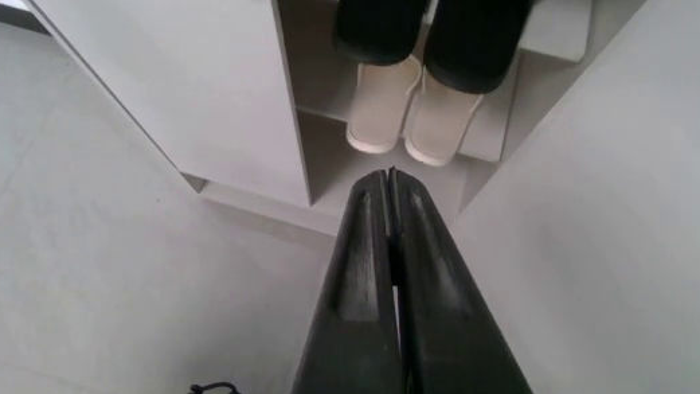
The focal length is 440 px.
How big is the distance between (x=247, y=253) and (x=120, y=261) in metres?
0.265

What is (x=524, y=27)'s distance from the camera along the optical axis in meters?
0.385

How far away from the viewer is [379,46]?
1.316ft

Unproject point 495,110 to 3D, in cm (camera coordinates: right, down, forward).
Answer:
(19.4, -11.5, 58.6)

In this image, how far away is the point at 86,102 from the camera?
3.409 feet

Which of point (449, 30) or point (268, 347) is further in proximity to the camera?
point (268, 347)

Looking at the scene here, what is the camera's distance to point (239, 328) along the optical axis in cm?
86.4

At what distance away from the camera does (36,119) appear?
1036 millimetres

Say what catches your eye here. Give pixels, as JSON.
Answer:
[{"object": "white slippers", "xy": [415, 109]}]

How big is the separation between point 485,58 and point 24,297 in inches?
38.67

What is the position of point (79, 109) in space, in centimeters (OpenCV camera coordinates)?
(-63.5, -20.5, 103.5)

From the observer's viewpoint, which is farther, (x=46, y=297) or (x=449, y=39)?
(x=46, y=297)

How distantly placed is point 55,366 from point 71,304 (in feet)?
0.403

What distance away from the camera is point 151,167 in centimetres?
98.5

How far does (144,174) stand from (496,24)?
0.842 metres

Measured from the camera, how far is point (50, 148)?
1.006m

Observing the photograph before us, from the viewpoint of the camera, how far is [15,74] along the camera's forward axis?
3.480ft
